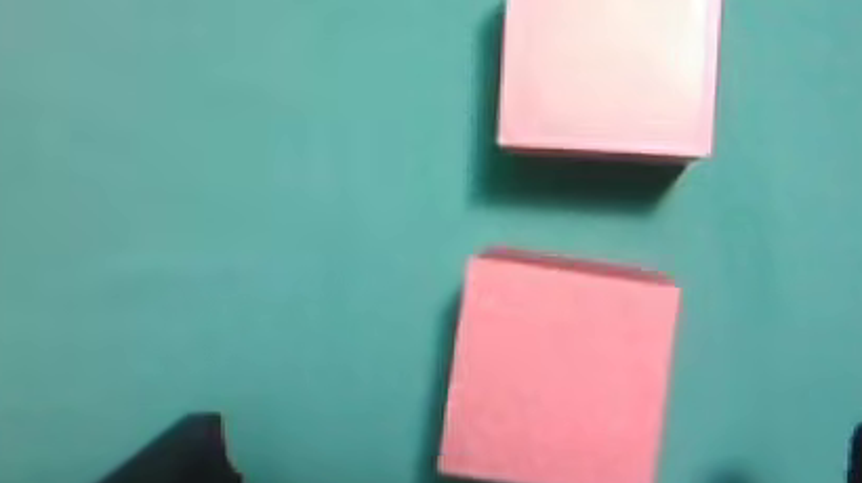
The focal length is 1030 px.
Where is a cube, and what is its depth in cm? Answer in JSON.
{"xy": [560, 374], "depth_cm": 14.6}
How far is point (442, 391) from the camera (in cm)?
17.9
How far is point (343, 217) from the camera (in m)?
0.181
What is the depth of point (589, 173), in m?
0.178
